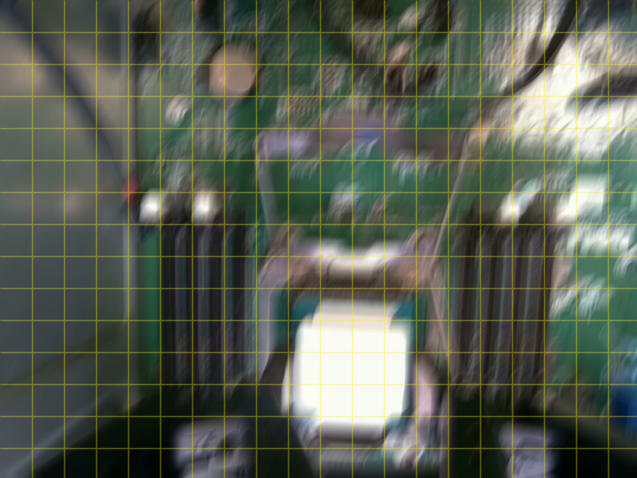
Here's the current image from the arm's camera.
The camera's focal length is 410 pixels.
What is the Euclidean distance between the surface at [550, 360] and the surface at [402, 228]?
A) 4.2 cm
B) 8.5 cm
B) 8.5 cm
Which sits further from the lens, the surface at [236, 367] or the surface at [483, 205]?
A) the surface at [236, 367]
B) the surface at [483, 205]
A) the surface at [236, 367]
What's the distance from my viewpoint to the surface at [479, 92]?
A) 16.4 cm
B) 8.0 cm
A) 16.4 cm
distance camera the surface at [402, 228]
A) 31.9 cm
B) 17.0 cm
B) 17.0 cm
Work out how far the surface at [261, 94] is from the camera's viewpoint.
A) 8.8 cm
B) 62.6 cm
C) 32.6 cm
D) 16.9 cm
D) 16.9 cm
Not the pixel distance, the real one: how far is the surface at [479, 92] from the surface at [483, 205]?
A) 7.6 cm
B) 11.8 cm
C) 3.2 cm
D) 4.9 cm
D) 4.9 cm
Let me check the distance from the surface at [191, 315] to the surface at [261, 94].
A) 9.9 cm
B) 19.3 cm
A) 9.9 cm
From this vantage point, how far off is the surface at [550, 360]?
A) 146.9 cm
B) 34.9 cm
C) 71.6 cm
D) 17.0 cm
D) 17.0 cm
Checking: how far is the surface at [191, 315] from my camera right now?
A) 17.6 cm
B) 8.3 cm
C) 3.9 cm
A) 17.6 cm
